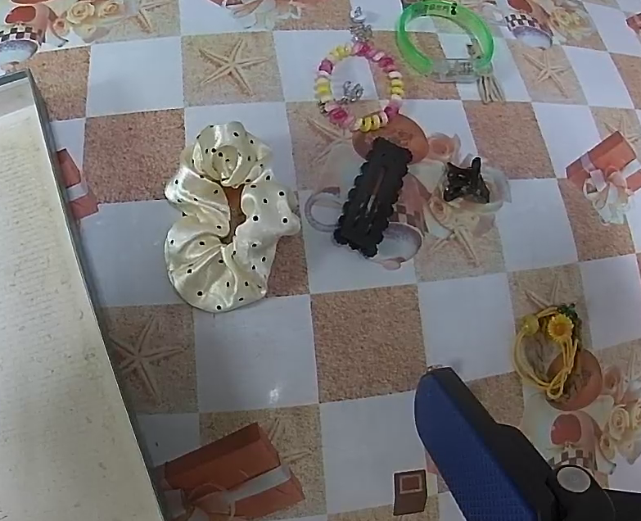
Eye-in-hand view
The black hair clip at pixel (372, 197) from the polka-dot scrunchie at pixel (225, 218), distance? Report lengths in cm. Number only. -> 9.2
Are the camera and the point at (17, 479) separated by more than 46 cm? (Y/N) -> N.
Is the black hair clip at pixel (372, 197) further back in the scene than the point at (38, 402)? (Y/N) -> Y.
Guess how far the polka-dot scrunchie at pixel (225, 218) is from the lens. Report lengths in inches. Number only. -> 10.6
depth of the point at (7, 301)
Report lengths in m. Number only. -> 0.249
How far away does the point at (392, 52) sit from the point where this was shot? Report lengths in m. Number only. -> 0.350
